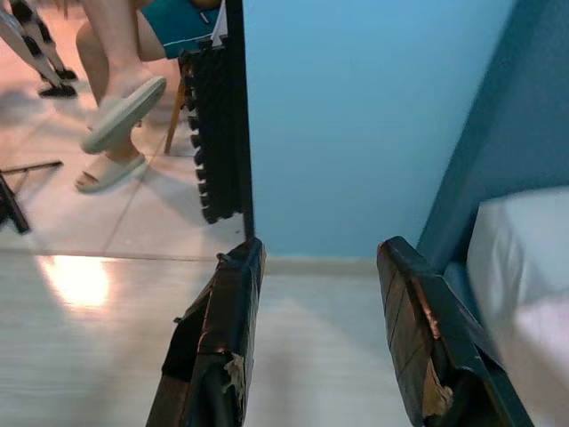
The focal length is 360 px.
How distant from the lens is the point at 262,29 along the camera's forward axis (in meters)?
0.555

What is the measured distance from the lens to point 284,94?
2.061 feet

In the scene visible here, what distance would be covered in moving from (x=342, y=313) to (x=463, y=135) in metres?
0.479

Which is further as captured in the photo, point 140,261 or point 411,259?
point 140,261

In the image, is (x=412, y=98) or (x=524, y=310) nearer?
(x=524, y=310)

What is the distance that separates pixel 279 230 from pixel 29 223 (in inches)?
31.17

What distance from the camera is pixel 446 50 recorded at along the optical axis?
55.2 centimetres

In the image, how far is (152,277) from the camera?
36.73 inches

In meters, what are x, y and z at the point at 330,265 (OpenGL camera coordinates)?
(0.110, -0.144, -0.903)

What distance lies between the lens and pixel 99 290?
911 millimetres

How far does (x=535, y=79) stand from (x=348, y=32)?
0.268m

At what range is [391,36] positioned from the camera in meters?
0.547

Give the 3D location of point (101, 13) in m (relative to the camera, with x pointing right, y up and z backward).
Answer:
(-0.452, 0.475, -0.870)

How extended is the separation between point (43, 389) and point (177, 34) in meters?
0.915

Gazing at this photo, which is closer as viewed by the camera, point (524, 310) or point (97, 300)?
point (524, 310)

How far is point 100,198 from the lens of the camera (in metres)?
1.156

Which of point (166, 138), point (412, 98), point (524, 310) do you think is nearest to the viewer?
point (524, 310)

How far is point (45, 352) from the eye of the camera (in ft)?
2.676

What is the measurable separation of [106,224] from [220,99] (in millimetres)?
563

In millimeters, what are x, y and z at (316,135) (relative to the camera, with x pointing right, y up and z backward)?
(58, 137, -678)

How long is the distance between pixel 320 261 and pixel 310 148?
321 millimetres

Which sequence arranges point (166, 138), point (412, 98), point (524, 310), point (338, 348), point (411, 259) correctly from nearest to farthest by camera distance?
1. point (411, 259)
2. point (524, 310)
3. point (412, 98)
4. point (338, 348)
5. point (166, 138)

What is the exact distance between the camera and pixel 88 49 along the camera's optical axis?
3.066 ft
